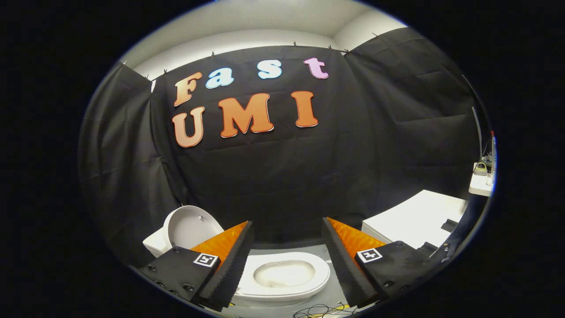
The depth of the point at x=305, y=188 is 43.1 inches.
In this photo, of the point at x=175, y=168 and the point at x=290, y=237, the one closer to the camera is the point at x=175, y=168.
The point at x=310, y=138 is at a depth of 40.6 inches.
